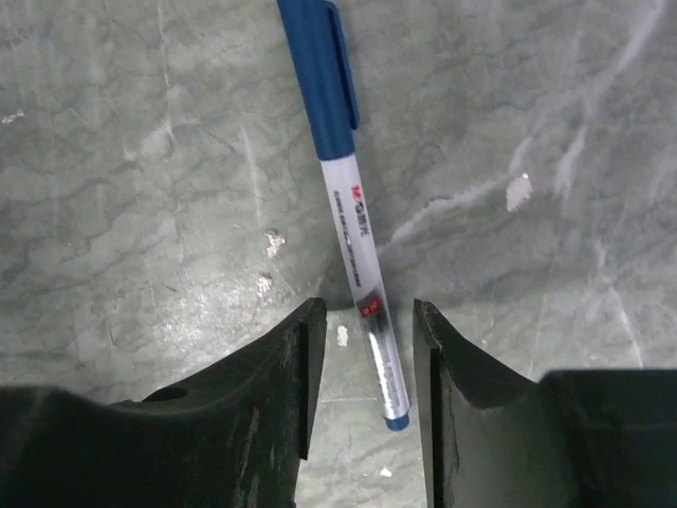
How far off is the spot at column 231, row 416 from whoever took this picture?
The distance from the camera to the spot at column 231, row 416 is 6.9 cm.
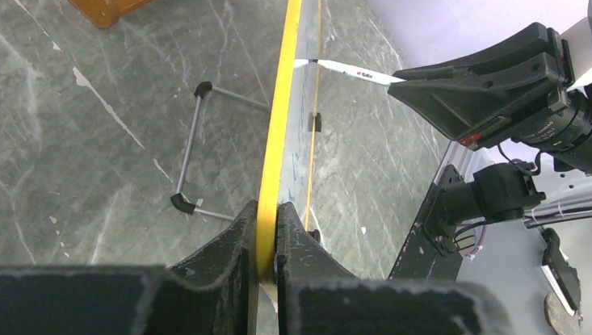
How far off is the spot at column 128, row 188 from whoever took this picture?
The distance from the camera to the spot at column 128, row 188 is 31.6 cm.
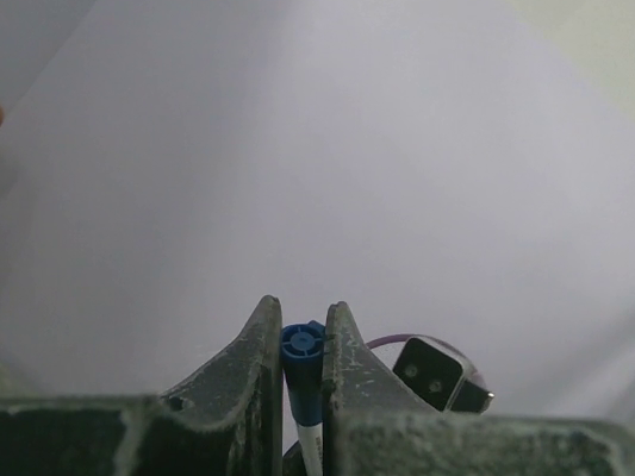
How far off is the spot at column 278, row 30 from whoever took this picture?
The distance from the camera to the spot at column 278, row 30 is 74.7 cm.
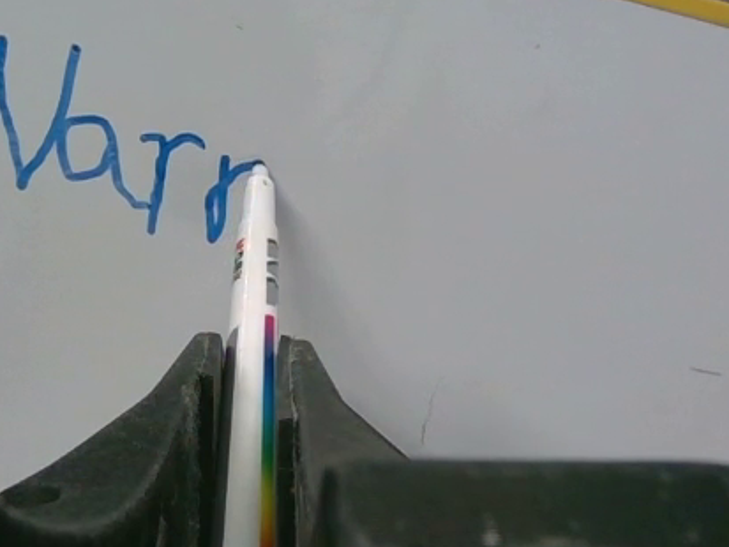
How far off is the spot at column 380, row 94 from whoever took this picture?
The distance from the camera to the spot at column 380, row 94 is 20.8 cm.
